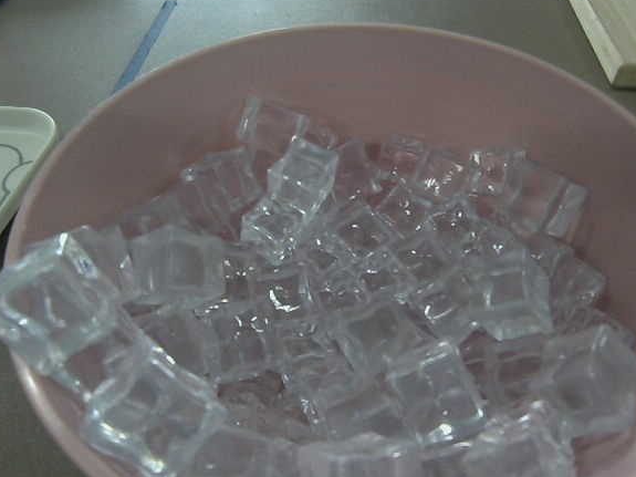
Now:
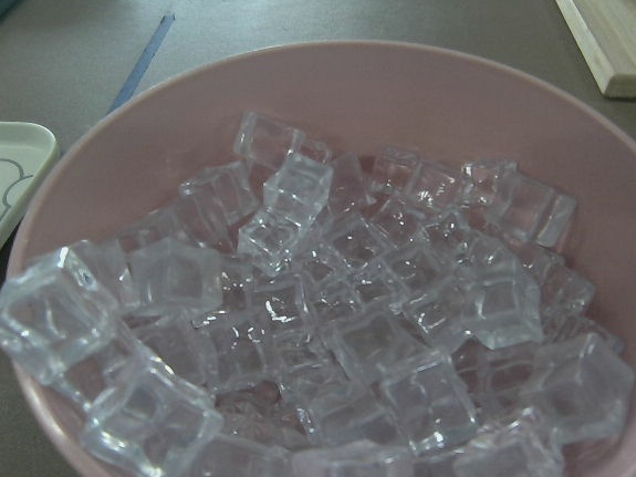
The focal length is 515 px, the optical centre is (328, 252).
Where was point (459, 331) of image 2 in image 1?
[466, 322]
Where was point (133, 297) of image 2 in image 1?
[134, 285]
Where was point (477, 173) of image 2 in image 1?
[485, 161]
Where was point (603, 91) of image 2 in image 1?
[611, 81]
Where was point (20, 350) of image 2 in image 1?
[18, 339]
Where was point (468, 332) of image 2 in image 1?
[475, 323]
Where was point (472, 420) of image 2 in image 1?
[480, 412]
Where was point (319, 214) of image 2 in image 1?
[323, 201]
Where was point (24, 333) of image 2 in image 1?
[22, 322]
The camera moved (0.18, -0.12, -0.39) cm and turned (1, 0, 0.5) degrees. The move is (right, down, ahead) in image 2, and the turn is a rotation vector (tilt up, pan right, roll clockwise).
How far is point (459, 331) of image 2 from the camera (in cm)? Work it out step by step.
Same point in image 1: (466, 322)
Lens distortion: small
With the camera's turn undone = (466, 322) rotated by (-1, 0, -0.5) degrees = (467, 330)
Shift in x = 467 - 459 = 8 px, too small to triangulate
Estimated depth ≈ 18.3 cm
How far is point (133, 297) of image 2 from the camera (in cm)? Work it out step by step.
Same point in image 1: (134, 285)
Lens distortion: small
With the camera's turn undone = (134, 285) rotated by (-1, 0, -0.5) degrees = (134, 296)
Shift in x = 134 - 133 = 1 px, too small to triangulate
Estimated depth ≈ 16.4 cm
